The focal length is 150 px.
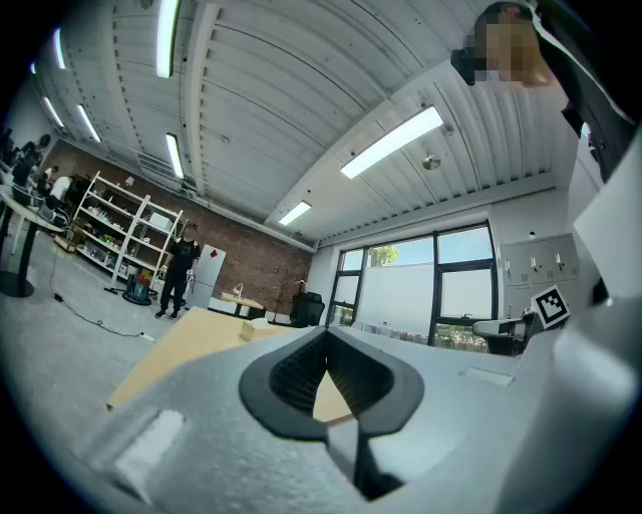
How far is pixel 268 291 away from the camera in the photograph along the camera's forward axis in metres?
4.029

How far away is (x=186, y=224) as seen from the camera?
119.53 inches

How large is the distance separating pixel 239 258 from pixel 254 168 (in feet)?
7.882

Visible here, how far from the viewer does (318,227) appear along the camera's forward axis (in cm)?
406.0

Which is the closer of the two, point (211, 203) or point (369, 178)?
point (369, 178)

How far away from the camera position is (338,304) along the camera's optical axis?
3728mm

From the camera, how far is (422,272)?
233.8 centimetres

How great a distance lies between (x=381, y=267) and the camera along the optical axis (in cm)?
309.6

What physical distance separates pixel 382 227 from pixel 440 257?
124.8 cm

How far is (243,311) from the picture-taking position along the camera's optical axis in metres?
3.496

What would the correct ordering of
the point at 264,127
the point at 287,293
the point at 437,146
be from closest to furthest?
the point at 437,146 → the point at 264,127 → the point at 287,293

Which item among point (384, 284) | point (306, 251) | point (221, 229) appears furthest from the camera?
point (306, 251)

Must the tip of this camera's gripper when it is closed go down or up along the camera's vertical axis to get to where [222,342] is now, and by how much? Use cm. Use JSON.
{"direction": "down", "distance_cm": 36.9}

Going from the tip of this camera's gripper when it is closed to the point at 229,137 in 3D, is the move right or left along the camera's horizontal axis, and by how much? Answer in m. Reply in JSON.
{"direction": "left", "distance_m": 1.397}

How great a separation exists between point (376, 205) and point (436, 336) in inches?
95.16

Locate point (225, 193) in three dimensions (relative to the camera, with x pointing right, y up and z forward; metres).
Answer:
(-2.330, 1.412, 3.145)

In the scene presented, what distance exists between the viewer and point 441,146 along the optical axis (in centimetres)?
127.0

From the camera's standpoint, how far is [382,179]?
2.054 metres

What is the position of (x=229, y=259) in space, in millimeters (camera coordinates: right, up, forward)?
(-2440, -193, 3609)

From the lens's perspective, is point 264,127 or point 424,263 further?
point 424,263

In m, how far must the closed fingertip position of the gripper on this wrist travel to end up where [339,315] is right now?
3.861

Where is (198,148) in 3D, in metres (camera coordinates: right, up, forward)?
(-2.145, 1.798, 1.867)

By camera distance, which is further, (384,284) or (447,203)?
(384,284)

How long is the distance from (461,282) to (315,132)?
2.890 m

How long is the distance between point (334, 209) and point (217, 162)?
2493 mm

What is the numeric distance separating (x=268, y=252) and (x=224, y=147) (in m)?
2.864

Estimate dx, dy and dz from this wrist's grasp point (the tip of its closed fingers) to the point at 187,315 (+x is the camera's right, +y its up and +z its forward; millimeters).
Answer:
(-827, -332, 589)
